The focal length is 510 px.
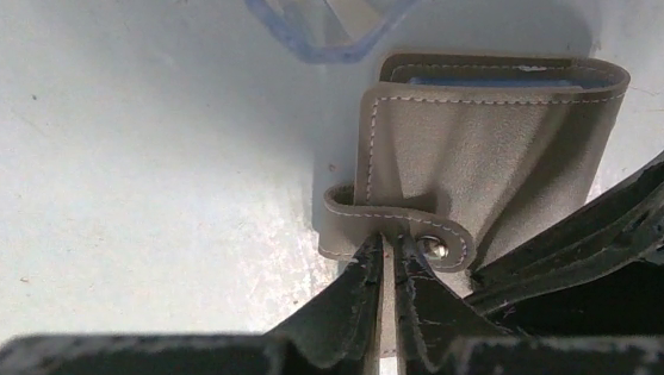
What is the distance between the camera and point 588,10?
0.137 meters

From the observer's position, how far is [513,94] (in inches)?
4.96

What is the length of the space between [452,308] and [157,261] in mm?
98

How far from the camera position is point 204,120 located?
134 mm

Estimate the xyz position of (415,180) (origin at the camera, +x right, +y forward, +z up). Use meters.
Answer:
(0.023, 0.140, 0.002)

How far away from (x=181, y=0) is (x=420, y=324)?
0.087 m

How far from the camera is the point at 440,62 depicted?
0.135 meters

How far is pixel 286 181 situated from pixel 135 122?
0.042 metres

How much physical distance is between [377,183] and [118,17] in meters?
0.073

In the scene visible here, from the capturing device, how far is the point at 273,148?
0.468ft

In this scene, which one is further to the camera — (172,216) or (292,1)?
(172,216)

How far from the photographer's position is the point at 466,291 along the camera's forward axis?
16.0 centimetres

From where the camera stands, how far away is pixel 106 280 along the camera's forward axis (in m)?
0.156

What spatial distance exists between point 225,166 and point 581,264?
93mm

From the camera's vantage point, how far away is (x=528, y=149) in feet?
0.444

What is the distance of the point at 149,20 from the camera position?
0.389 feet

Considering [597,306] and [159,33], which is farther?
[159,33]

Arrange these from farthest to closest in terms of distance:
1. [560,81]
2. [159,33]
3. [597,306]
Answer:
[560,81], [159,33], [597,306]

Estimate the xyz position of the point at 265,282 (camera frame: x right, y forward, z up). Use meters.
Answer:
(-0.021, 0.169, -0.031)

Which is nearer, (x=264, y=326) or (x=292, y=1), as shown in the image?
(x=292, y=1)

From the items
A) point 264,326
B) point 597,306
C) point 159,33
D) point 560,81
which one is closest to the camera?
point 597,306

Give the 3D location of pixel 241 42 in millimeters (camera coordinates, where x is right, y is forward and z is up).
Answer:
(-21, 125, 35)

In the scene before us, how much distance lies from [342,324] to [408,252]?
46 mm
